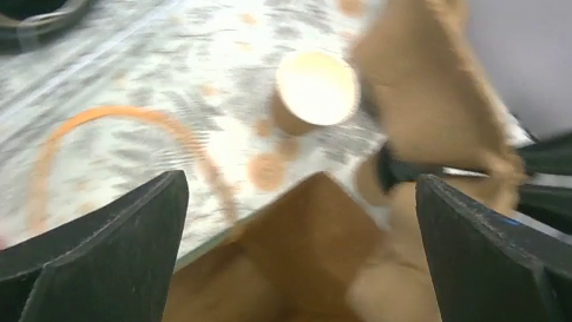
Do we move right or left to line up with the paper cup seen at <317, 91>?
right
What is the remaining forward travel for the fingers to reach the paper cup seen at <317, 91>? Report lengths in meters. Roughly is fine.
approx. 0.27 m
